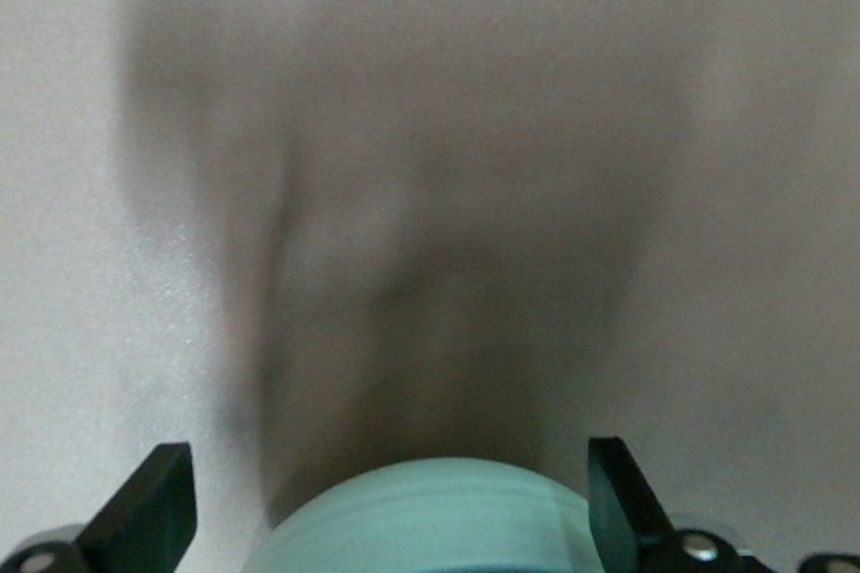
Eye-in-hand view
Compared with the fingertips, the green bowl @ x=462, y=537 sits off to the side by 16 millimetres right.
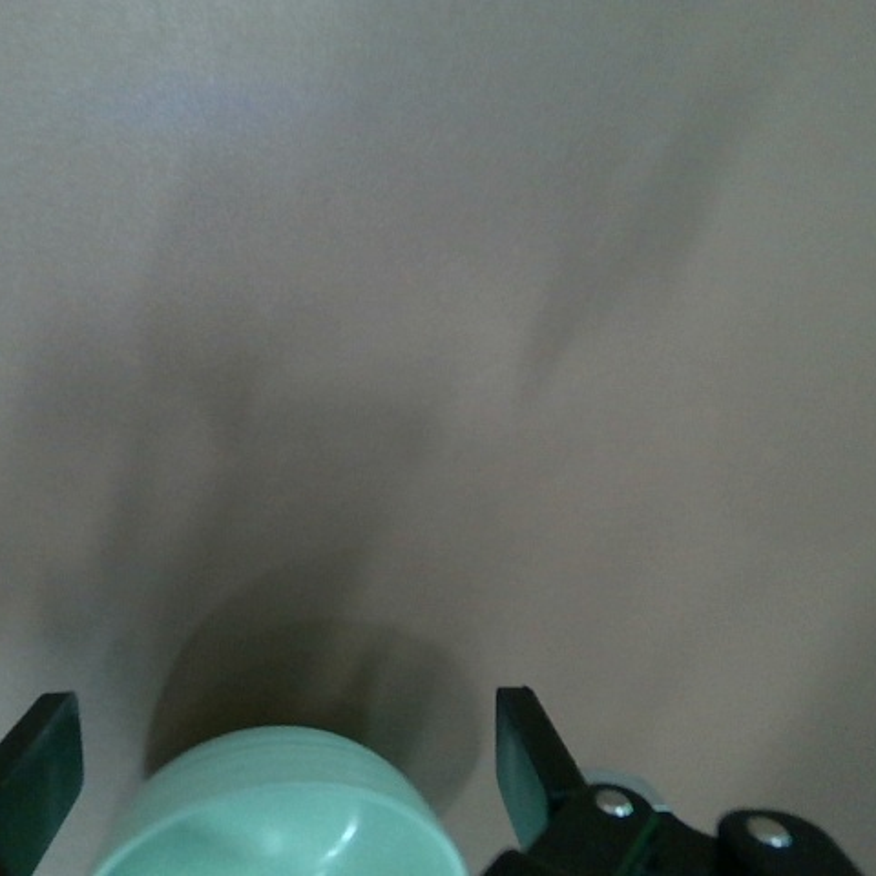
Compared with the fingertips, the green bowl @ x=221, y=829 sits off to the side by 31 millimetres left.
